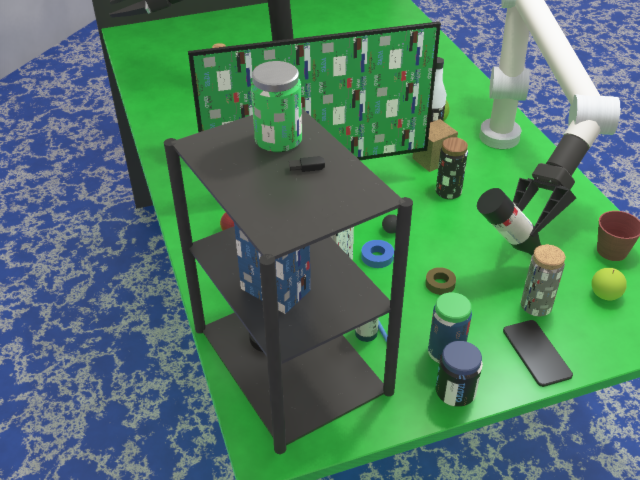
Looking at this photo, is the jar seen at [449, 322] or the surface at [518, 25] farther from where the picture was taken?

The surface at [518, 25].

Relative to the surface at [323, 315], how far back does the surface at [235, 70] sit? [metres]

About 0.31 metres.

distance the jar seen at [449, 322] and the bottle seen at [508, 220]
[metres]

About 0.26 metres.

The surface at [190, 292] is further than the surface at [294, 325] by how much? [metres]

About 0.21 metres.

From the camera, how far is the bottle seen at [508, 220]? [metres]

About 1.51 metres.

